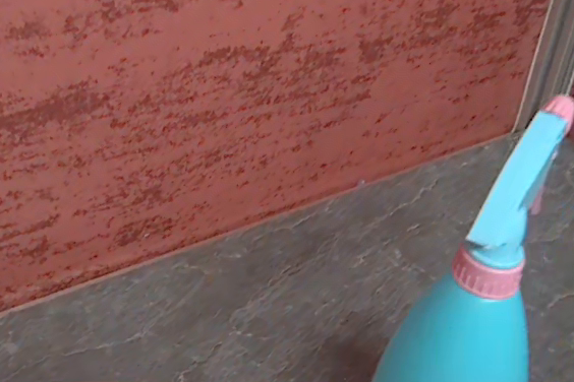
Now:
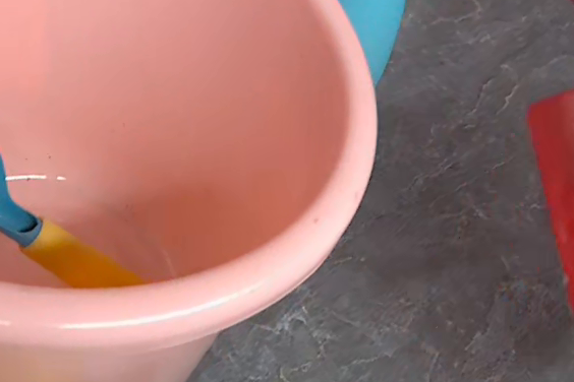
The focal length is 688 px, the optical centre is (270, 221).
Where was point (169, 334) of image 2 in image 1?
out of view
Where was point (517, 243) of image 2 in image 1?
out of view
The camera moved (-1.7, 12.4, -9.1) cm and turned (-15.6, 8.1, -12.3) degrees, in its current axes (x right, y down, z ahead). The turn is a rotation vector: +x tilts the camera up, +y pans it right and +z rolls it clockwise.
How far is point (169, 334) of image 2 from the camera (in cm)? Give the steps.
Match in image 1: out of view, so can't triangulate
Depth ≈ 17.3 cm
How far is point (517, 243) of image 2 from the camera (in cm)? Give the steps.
Match in image 1: out of view, so can't triangulate
Depth ≈ 51.0 cm
